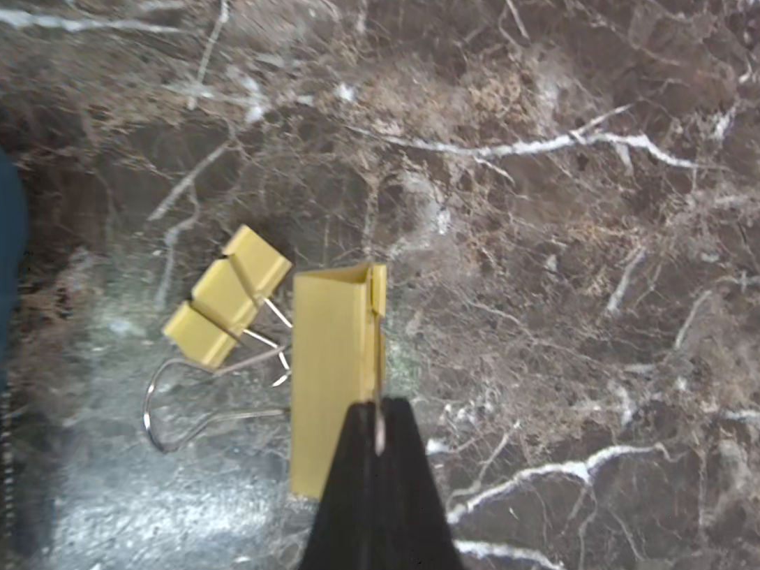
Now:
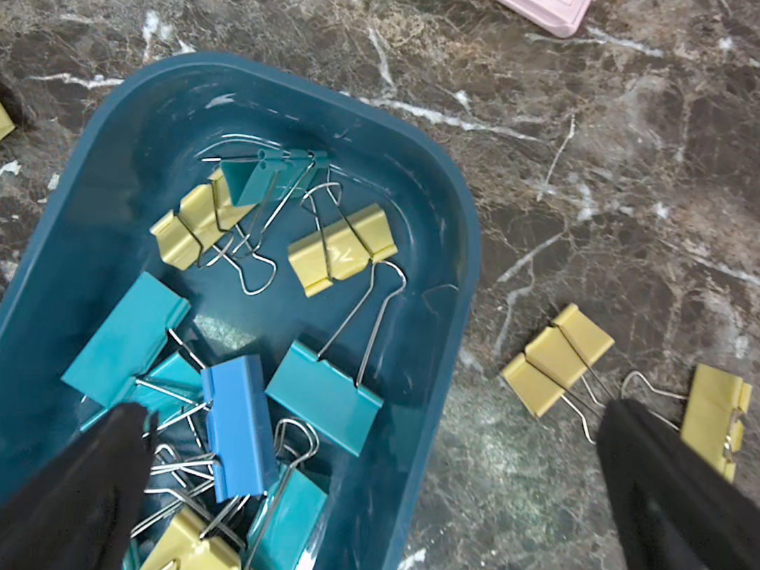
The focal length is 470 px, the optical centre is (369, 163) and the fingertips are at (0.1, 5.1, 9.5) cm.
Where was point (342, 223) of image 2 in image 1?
out of view
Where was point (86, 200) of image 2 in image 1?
out of view
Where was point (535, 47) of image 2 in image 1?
out of view
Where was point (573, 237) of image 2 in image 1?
[242, 144]
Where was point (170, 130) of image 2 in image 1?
out of view
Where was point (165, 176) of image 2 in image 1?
out of view
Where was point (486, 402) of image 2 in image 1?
[154, 370]
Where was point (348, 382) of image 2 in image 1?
out of view
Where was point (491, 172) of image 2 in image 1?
[119, 82]
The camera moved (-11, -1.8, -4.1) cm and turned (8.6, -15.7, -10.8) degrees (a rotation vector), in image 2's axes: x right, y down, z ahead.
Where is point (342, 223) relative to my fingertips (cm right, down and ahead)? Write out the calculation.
Same point in image 1: out of view, so can't triangulate
Depth ≈ 23.5 cm
Right of the camera ≈ -1.3 cm
Down from the camera ≈ 2.8 cm
Offset = (right, down, depth) - fingertips = (-1.3, 2.8, 23.5) - (0.1, 5.1, 9.5) = (-1.4, -2.3, 14.0) cm
Between the fingers? no
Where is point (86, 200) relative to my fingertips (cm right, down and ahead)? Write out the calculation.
Same point in image 1: out of view, so can't triangulate
Depth ≈ 19.2 cm
Right of the camera = (x - centre x) × depth / focal length = (86 - 369) × 19.2 / 470 = -11.6 cm
Down from the camera = (y - centre y) × depth / focal length = (200 - 163) × 19.2 / 470 = 1.5 cm
Offset = (right, down, depth) - fingertips = (-11.6, 1.5, 19.2) - (0.1, 5.1, 9.5) = (-11.7, -3.6, 9.7) cm
Between the fingers? no
